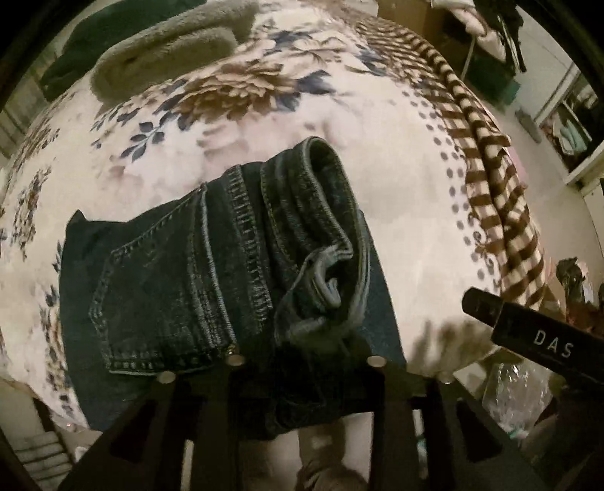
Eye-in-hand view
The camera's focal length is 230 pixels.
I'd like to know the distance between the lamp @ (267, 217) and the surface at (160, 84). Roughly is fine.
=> not in frame
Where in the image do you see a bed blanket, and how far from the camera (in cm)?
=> (396, 181), 18 cm
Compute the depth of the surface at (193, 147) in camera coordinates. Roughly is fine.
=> 18 cm
